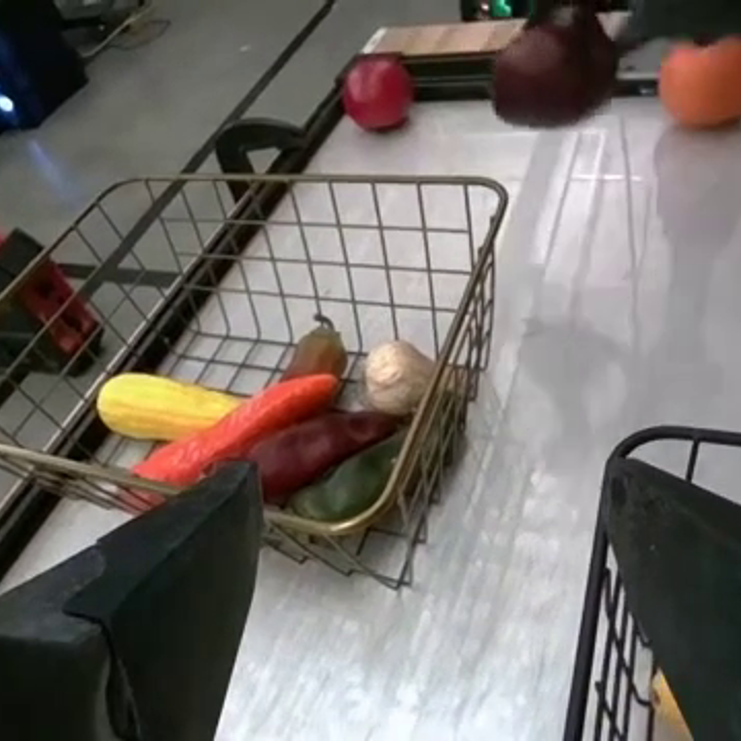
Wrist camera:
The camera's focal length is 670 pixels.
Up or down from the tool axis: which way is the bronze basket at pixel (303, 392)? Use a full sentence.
In the tool frame, the vertical direction toward the bronze basket at pixel (303, 392) is down.
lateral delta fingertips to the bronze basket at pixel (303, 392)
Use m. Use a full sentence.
Seen from the wrist camera, the bronze basket at pixel (303, 392) is offset from the fingertips by 0.050 meters left.
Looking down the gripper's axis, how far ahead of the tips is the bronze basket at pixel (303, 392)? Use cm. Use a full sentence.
The forward distance from the fingertips along the gripper's pointing direction to the bronze basket at pixel (303, 392) is 26.2 centimeters.
